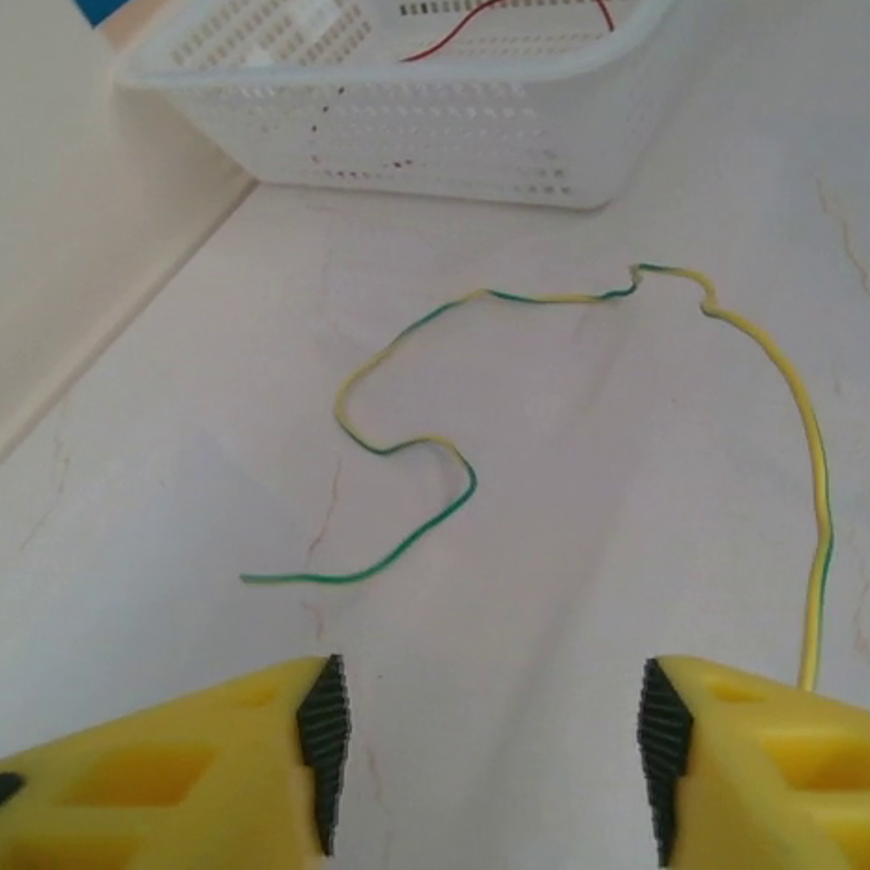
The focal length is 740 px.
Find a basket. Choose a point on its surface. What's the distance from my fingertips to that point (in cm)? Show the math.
Where the fingertips would meet: pixel (492, 693), depth ≈ 9.4 cm
Basket: pixel (539, 107), depth ≈ 32.0 cm
Forward = object depth - fingertip depth = 32.0 - 9.4 = 22.6 cm
Right of the fingertips ≈ 2.4 cm
Down from the fingertips ≈ -17.1 cm
Straight-line distance = √(forward² + right² + down²) = √(22.6² + 2.4² + (-17.1)²) = 28.4 cm
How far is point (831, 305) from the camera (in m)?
0.310
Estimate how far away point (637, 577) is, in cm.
26.4
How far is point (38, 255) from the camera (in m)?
0.445
